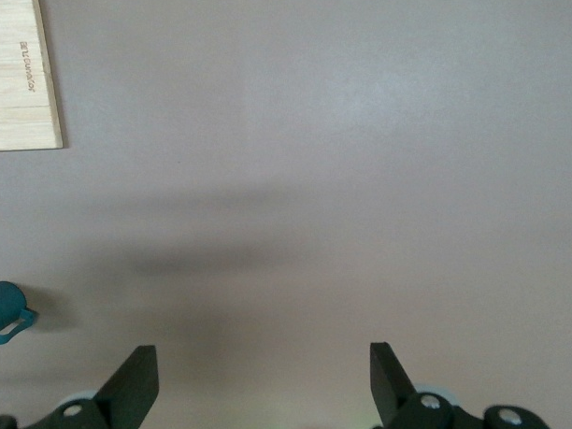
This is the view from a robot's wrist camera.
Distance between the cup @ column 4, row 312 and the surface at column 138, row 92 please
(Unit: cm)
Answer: 41.8 centimetres
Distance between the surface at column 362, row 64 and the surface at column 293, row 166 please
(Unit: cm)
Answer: 18.3 centimetres
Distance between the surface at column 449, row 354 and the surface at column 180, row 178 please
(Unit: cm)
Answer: 54.7 centimetres
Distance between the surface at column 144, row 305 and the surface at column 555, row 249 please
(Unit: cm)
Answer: 69.4 centimetres
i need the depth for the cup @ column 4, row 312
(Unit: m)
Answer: 0.587 metres
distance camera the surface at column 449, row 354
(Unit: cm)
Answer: 62.3 centimetres
